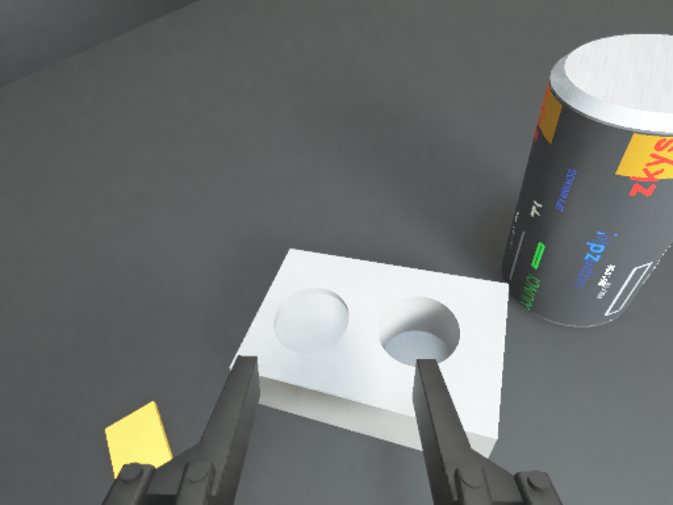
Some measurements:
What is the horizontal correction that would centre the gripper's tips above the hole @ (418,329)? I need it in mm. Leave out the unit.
48
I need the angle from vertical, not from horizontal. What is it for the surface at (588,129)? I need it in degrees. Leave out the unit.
0
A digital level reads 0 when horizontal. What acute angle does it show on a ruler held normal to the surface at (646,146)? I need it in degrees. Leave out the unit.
0
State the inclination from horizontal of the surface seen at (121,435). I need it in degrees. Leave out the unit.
0
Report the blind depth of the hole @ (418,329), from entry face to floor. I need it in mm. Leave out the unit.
31
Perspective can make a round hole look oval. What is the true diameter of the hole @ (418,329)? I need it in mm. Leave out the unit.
36
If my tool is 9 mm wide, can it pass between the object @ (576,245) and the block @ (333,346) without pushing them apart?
yes
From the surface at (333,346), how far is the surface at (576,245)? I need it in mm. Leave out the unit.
112
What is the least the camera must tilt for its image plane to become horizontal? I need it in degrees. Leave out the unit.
42
